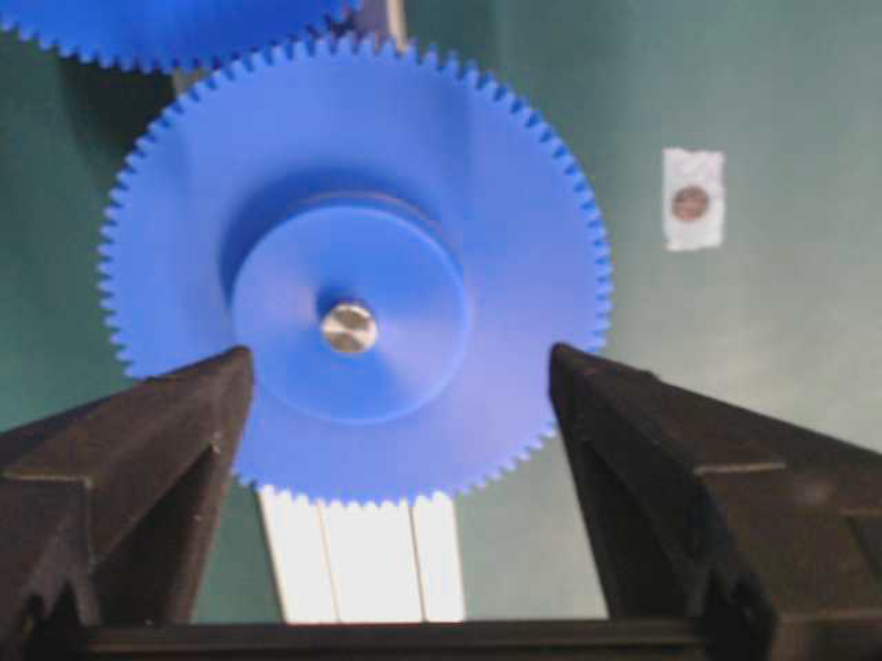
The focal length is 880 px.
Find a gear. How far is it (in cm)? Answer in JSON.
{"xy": [350, 207], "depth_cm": 17.5}
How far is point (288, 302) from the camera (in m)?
0.184
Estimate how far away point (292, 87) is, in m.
0.179
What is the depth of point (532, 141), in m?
0.182
